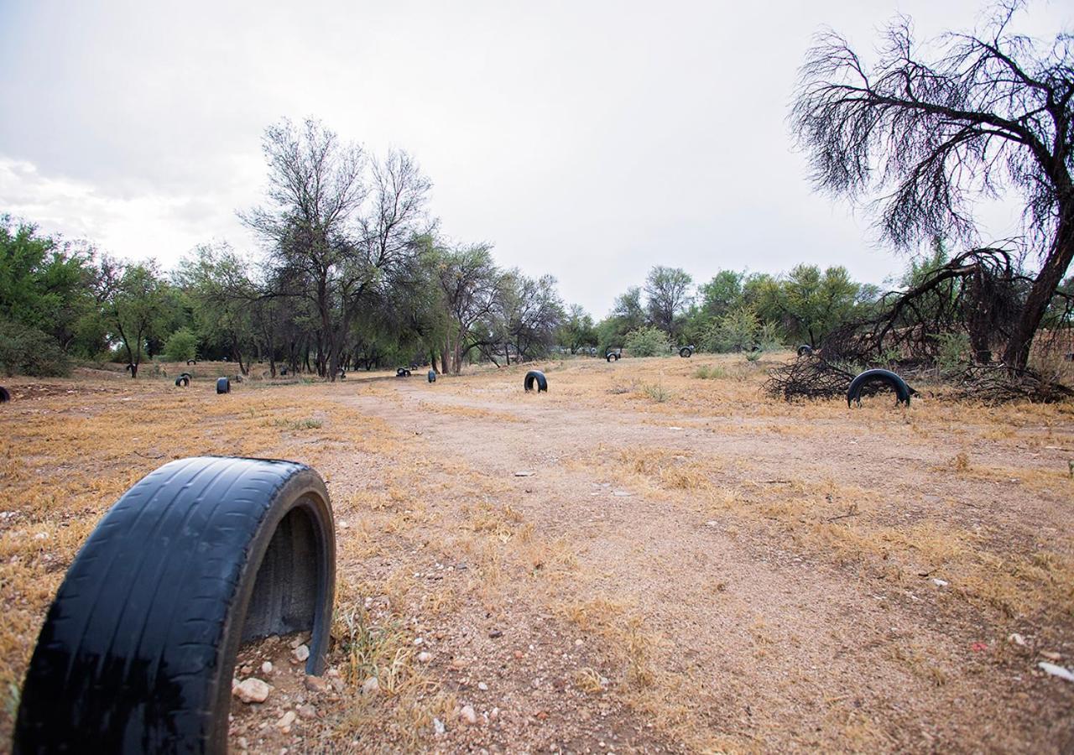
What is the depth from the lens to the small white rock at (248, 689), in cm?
152.6
